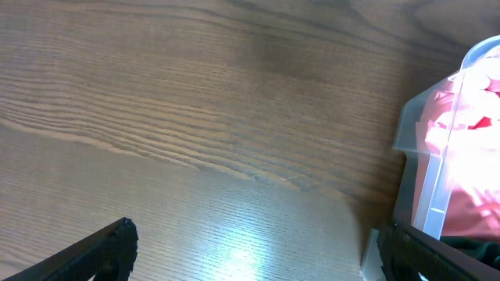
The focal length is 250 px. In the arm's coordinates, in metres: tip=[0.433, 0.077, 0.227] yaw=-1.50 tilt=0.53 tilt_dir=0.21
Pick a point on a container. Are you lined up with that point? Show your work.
Container: pixel (431, 151)
Where the gripper would land: (264, 179)
Gap right in the picture: about 0.134 m
Gap up in the picture: about 0.035 m
Picture right, in the arm's axes = (cos(yaw), sin(yaw)) = (cos(-1.50), sin(-1.50)) = (0.071, -0.997)
Picture up, in the arm's axes = (-sin(yaw), cos(yaw)) = (0.997, 0.071)
Move = gap right * picture right + gap up * picture up = 0.134 * (0.071, -0.997) + 0.035 * (0.997, 0.071) = (0.044, -0.131) m
Goal = tip + move = (0.433, 0.077) + (0.044, -0.131) = (0.477, -0.054) m
Length of the move = sqrt(0.044^2 + (-0.131)^2) = 0.138 m
Lined up (within 0.02 m)? 0.138 >= 0.02, so no
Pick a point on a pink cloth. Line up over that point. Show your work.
Pink cloth: pixel (473, 155)
Where the gripper would land: (264, 179)
Gap right in the picture: about 0.180 m
Gap up in the picture: about 0.031 m
Picture right, in the arm's axes = (cos(yaw), sin(yaw)) = (cos(-1.50), sin(-1.50)) = (0.071, -0.997)
Picture up, in the arm's axes = (-sin(yaw), cos(yaw)) = (0.997, 0.071)
Move = gap right * picture right + gap up * picture up = 0.180 * (0.071, -0.997) + 0.031 * (0.997, 0.071) = (0.044, -0.177) m
Goal = tip + move = (0.433, 0.077) + (0.044, -0.177) = (0.477, -0.100) m
Length of the move = sqrt(0.044^2 + (-0.177)^2) = 0.182 m
Lined up already (within 0.02 m)? 0.182 >= 0.02, so no
